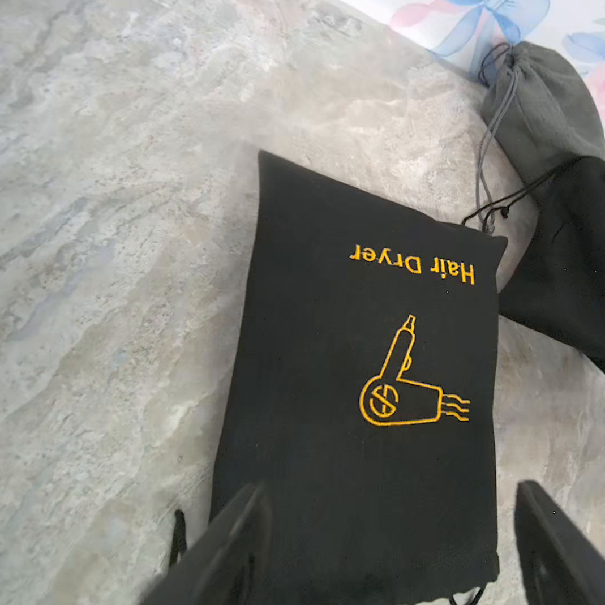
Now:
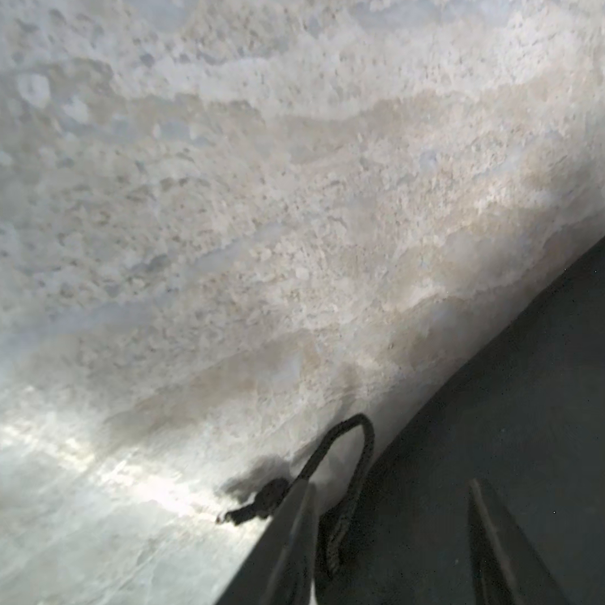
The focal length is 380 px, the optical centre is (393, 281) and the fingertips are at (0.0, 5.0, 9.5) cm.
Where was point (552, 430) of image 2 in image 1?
[290, 418]
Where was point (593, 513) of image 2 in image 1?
[352, 435]
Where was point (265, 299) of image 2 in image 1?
[68, 507]
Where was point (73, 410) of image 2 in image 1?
out of view
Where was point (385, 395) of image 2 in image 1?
[200, 485]
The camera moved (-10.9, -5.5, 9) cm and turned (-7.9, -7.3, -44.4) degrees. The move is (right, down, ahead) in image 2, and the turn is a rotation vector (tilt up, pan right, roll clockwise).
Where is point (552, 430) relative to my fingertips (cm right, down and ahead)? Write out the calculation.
Same point in image 1: (290, 418)
Lens distortion: small
Corrected for the turn = (290, 418) rotated by (7.9, 7.3, 44.4) degrees = (295, 276)
Disparity in x = 295 - 552 = -257 px
Pixels from centre = 295 - 393 = -98 px
Depth = (focal length · move right - pixels from centre · move ahead) / disparity = (380 · (-10.9) - (-98) · 9) / (-257) = (-4142 - (-882)) / (-257) = -3260 / (-257) = 12.7 cm
Right of the camera ≈ 5.3 cm
Down from the camera ≈ 4.7 cm
Offset = (right, down, depth) - fingertips = (5.3, 4.7, 12.7) - (0.0, 5.0, 9.5) = (5.3, -0.3, 3.2) cm
Would closing now pinch that exact spot? no
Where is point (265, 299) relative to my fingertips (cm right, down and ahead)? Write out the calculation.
Same point in image 1: (68, 507)
Lens distortion: small, but non-square pixels can throw off triangulation
Estimated depth ≈ 11.1 cm
Right of the camera = (x - centre x) · depth / focal length = (265 - 393) · 11.1 / 380 = -3.7 cm
Down from the camera = (y - centre y) · depth / focal length = (299 - 281) · 11.1 / 380 = 0.5 cm
Offset = (right, down, depth) - fingertips = (-3.7, 0.5, 11.1) - (0.0, 5.0, 9.5) = (-3.7, -4.5, 1.6) cm
Would closing now pinch that exact spot? no
